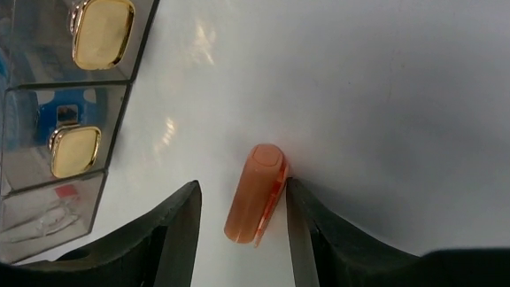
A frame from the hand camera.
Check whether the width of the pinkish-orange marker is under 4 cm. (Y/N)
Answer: Y.
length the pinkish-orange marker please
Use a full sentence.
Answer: At full length, the pinkish-orange marker measures close to 4.4 cm.
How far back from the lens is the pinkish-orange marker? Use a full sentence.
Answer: Looking through the camera, the pinkish-orange marker is about 14.2 cm away.
